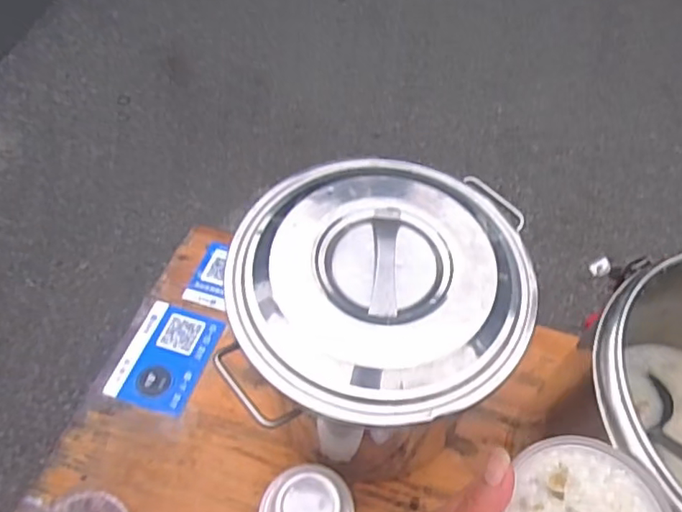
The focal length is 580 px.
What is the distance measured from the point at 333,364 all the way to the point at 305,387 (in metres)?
0.03

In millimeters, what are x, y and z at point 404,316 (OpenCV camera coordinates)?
(61, 58, 551)

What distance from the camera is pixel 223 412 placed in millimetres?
836

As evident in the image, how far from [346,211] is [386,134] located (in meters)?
1.71

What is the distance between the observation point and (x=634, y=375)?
29.20 inches

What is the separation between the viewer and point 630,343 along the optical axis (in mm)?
759

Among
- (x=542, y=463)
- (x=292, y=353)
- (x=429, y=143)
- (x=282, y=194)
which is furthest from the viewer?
(x=429, y=143)

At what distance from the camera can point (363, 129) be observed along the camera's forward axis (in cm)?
227.7

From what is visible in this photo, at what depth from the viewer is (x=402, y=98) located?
2.38 metres

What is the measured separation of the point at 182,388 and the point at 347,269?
0.41 m

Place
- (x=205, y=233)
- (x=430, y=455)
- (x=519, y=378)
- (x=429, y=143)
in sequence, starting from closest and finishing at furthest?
(x=430, y=455) < (x=519, y=378) < (x=205, y=233) < (x=429, y=143)

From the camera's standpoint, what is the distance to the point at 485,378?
53.6 cm

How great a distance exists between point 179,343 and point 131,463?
181 millimetres

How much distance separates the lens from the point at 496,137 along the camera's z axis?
226.4 cm

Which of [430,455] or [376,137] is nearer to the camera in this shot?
[430,455]

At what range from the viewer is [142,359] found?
2.910 feet

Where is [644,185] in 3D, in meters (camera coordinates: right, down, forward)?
(1.166, -0.269, 2.155)

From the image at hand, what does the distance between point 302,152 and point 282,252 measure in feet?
5.45

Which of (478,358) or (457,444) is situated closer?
(478,358)

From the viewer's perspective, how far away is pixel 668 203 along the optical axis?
2113 millimetres

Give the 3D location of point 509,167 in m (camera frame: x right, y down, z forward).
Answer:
(0.636, -0.336, 2.151)

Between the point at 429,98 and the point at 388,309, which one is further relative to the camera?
the point at 429,98

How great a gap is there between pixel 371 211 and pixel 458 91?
1.94 metres
